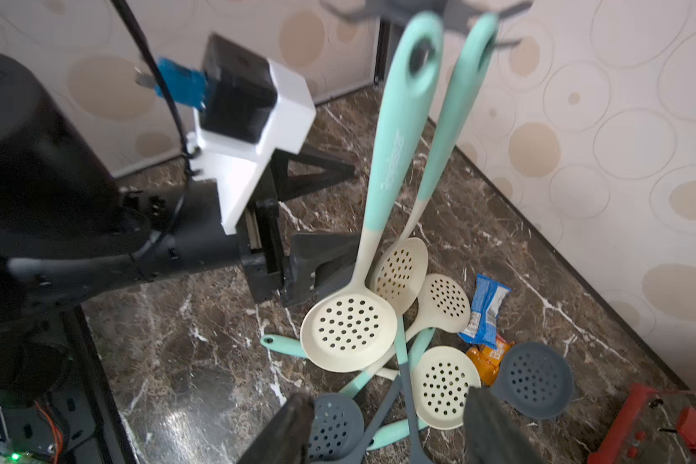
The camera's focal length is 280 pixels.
The distance separating the teal handle at (277, 343) from the fingertips is 0.365 meters.
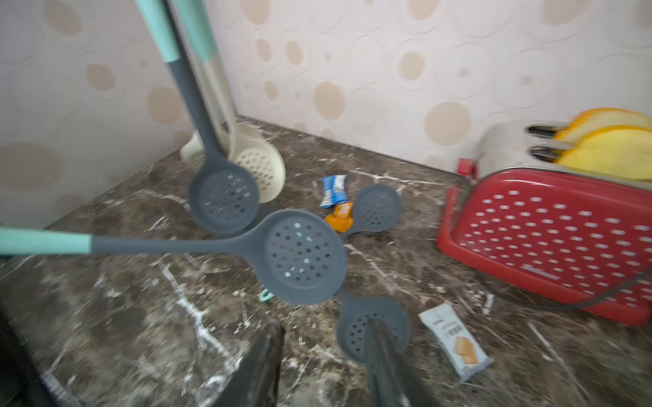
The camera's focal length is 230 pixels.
The distance separating the blue snack packet from the fingertips is 0.445 meters.
